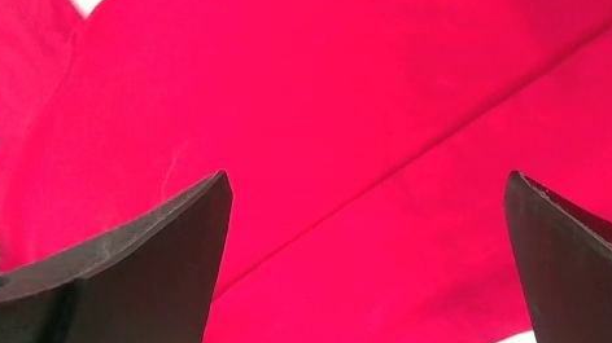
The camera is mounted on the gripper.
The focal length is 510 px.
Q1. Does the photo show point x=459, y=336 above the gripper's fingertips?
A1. no

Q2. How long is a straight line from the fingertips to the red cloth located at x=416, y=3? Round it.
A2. around 17cm

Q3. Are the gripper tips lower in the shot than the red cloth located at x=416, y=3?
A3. yes

